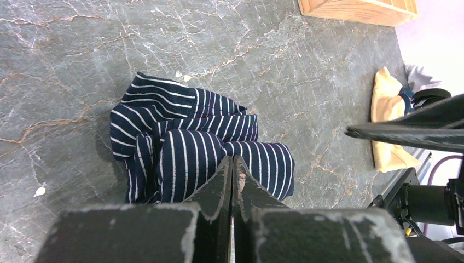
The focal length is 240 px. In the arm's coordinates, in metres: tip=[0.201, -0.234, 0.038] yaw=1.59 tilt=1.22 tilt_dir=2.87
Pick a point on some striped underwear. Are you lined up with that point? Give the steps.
Striped underwear: pixel (181, 126)
Where the gripper would land, going straight down: (204, 165)
Error right in the picture ≈ -0.029 m
Error up in the picture ≈ 0.022 m
Picture right, in the arm's axes = (cos(yaw), sin(yaw)) = (cos(1.59), sin(1.59)) = (-0.019, 1.000)
Picture up, in the arm's axes = (-sin(yaw), cos(yaw)) = (-1.000, -0.019)
Move = error right * picture right + error up * picture up = -0.029 * (-0.019, 1.000) + 0.022 * (-1.000, -0.019) = (-0.021, -0.029) m
Goal = tip + move = (0.201, -0.234) + (-0.021, -0.029) = (0.180, -0.263) m
Distance to move = sqrt((-0.021)^2 + (-0.029)^2) = 0.036 m
Lined up (within 0.02 m)? 0.036 >= 0.02, so no
